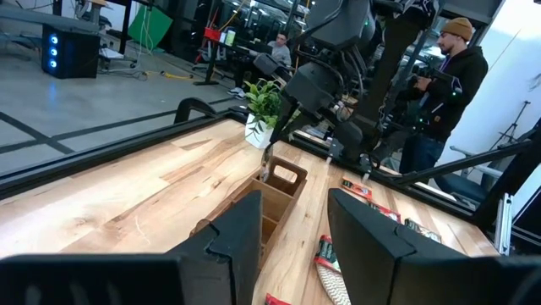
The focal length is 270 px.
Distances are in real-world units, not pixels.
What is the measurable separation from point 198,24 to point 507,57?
3856 millimetres

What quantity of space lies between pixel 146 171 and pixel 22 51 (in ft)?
13.585

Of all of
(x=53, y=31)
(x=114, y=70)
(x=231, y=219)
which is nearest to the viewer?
(x=231, y=219)

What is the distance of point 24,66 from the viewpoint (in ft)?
9.331

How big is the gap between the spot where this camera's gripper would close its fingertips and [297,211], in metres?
0.368

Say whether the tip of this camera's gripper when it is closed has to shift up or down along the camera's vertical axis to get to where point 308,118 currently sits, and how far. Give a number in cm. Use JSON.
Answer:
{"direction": "up", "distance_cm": 7.2}

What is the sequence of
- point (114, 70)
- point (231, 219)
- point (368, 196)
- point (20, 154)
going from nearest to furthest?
point (231, 219)
point (368, 196)
point (20, 154)
point (114, 70)

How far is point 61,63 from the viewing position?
2845mm

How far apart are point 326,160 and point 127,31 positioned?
12.170ft

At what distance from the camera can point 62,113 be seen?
2.227m

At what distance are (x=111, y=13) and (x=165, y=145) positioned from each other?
4004 mm

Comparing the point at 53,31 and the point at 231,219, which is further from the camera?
the point at 53,31

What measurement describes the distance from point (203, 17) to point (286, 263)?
4.193m

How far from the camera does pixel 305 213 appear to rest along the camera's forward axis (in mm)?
467

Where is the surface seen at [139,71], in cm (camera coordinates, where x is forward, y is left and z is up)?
(385.6, 188.5, 119.5)

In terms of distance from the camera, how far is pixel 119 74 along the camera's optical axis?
3.666 meters

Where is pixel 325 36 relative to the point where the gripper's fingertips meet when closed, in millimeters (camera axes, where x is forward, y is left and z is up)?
(181, -47, 147)

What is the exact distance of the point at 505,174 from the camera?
0.654 m

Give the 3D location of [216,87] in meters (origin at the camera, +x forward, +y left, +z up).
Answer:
(4.321, 0.874, 1.078)

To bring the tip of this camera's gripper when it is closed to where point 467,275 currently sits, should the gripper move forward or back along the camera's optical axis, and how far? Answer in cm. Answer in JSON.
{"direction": "back", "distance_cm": 6.9}

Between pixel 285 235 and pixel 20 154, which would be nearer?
pixel 285 235

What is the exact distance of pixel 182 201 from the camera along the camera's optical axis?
384mm

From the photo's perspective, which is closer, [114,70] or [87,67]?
[87,67]

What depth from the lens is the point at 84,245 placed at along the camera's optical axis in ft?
0.881

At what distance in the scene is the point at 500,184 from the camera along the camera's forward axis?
0.660m

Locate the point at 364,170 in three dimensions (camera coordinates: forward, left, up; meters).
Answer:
(0.734, -0.248, -0.039)

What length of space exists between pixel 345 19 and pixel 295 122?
153 millimetres
